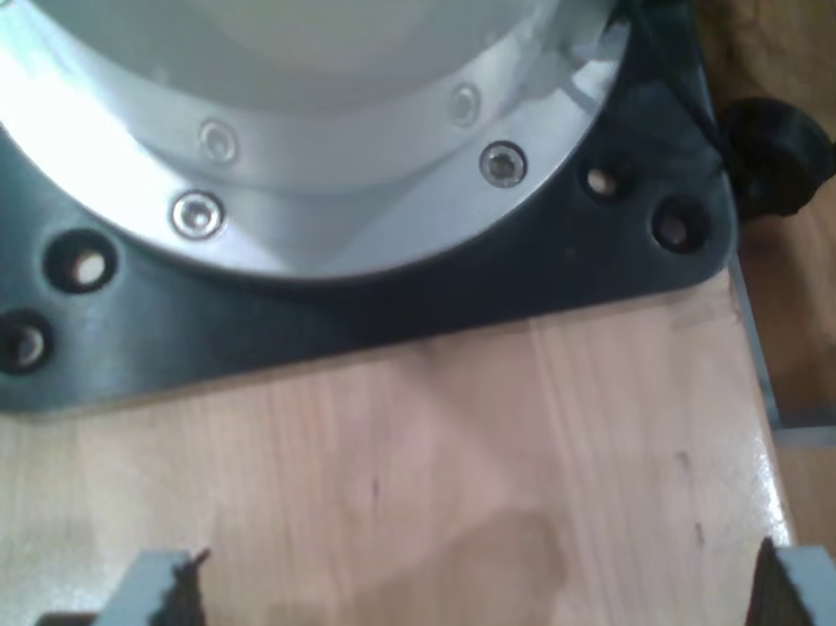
Please work out how wide the black knob at column 775, row 152 is. Use cm.
2.0 cm.
At what distance from the camera does the black knob at column 775, row 152 appear?
A) 28.4 cm
B) 18.9 cm
B)
